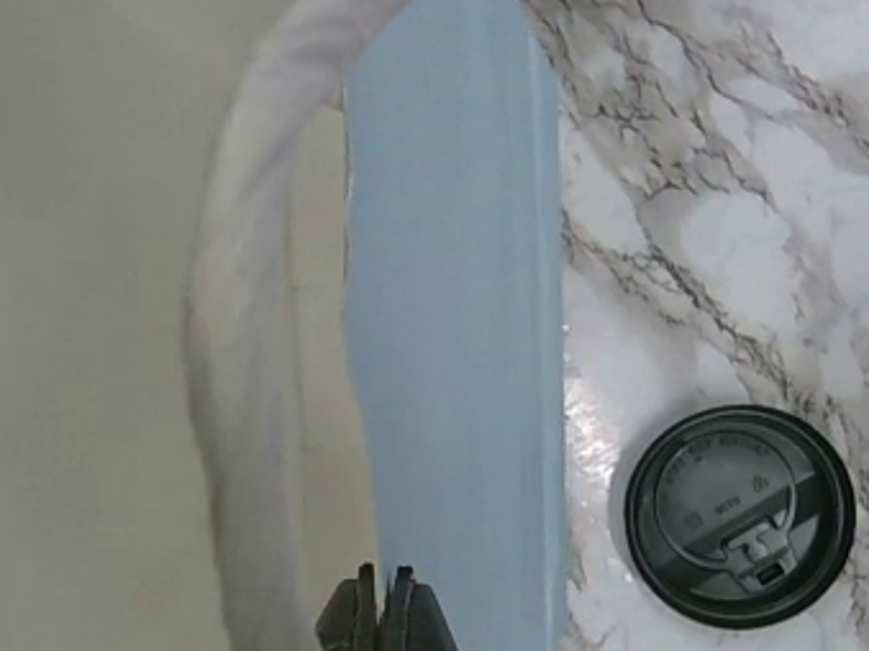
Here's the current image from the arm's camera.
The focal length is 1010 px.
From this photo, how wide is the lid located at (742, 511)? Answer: Edge to edge, the lid located at (742, 511) spans 9.3 centimetres.
